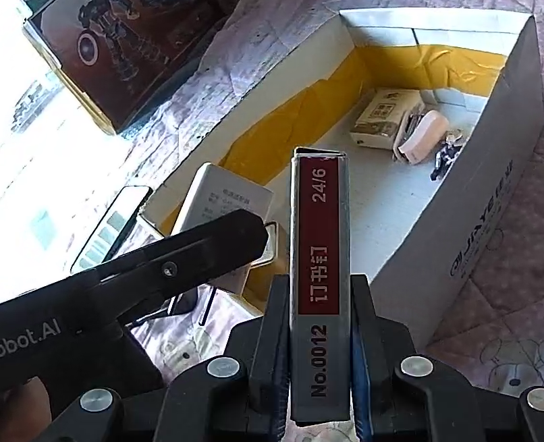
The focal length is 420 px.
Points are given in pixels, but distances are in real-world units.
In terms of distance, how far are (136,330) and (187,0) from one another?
32.21 inches

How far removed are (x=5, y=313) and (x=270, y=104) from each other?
352 mm

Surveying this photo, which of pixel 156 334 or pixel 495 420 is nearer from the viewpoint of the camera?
pixel 495 420

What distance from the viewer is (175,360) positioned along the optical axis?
1.265 feet

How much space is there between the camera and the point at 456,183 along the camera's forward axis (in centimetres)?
21.8

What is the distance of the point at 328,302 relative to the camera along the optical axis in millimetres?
99

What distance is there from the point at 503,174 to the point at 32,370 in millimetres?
301

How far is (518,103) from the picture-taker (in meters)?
0.26

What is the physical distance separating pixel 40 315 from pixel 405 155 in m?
0.35

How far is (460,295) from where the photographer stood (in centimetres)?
28.8

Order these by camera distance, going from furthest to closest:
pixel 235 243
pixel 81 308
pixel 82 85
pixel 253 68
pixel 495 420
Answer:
pixel 82 85 → pixel 253 68 → pixel 235 243 → pixel 81 308 → pixel 495 420

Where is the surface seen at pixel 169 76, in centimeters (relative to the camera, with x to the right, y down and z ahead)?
(-24.7, -33.3, 91.9)

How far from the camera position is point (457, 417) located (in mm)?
64

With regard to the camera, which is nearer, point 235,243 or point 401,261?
point 235,243

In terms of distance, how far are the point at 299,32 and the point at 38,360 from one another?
0.75 metres

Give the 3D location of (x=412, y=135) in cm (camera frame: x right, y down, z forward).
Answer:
(13.4, -8.1, 37.6)

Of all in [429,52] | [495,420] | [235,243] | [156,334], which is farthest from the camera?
[156,334]

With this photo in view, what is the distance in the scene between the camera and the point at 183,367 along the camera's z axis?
37.5 cm

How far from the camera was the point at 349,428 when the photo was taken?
10.62 inches

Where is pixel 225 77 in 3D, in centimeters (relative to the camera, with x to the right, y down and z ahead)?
(-9.2, -26.7, 74.4)

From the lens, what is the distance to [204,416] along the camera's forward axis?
2.74 inches

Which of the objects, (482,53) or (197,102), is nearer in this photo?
(482,53)

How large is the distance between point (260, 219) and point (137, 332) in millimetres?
345
